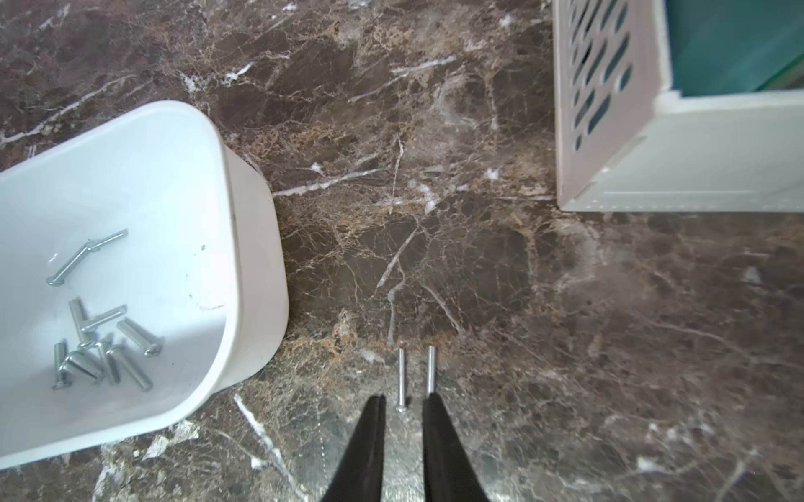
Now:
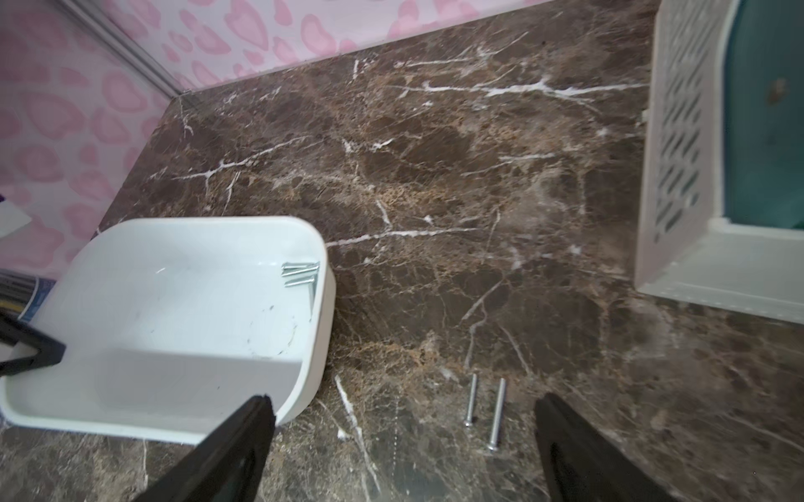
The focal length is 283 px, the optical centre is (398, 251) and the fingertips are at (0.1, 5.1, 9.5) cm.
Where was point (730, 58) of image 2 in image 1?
out of view
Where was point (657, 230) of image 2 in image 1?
[578, 133]
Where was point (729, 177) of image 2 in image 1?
[673, 32]
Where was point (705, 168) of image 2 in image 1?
[639, 26]
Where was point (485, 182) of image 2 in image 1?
[380, 106]
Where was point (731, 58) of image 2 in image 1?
out of view
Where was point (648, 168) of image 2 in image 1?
[560, 59]
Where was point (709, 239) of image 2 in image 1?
[654, 126]
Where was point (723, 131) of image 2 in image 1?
out of view
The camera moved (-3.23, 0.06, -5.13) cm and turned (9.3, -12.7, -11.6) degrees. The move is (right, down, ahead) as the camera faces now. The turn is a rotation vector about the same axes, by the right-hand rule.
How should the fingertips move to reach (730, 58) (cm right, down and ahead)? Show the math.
Same point in image 1: out of view, so can't triangulate
Depth by eye ≈ 13.8 cm
Right of the camera ≈ 16.2 cm
Down from the camera ≈ -8.8 cm
Offset = (right, down, depth) - fingertips = (16.2, -8.8, 13.8) - (0.1, 5.1, 9.5) = (16.1, -13.9, 4.3) cm
Would closing now pinch that exact spot? no
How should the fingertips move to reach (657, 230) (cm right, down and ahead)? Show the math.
Same point in image 1: (578, 133)
Lens distortion: small
With the camera's turn undone = (578, 133) rotated by (-9.3, 12.7, 11.6) degrees = (690, 216)
Shift in x = 690 - 657 = 33 px
Pixels from centre = 690 - 398 = 292 px
Depth = (focal length × move right - pixels from centre × move ahead) / shift = (283 × (-3.23) - 292 × (-5.13)) / 33 = (-914.09 - (-1497.96)) / 33 = 583.87 / 33 = 17.7 cm
Right of the camera = (x - centre x) × depth / focal length = (657 - 398) × 17.7 / 283 = 16.2 cm
Down from the camera = (y - centre y) × depth / focal length = (230 - 251) × 17.7 / 283 = -1.3 cm
Offset = (right, down, depth) - fingertips = (16.2, -1.3, 17.7) - (0.1, 5.1, 9.5) = (16.1, -6.4, 8.2) cm
Would closing now pinch that exact spot? no
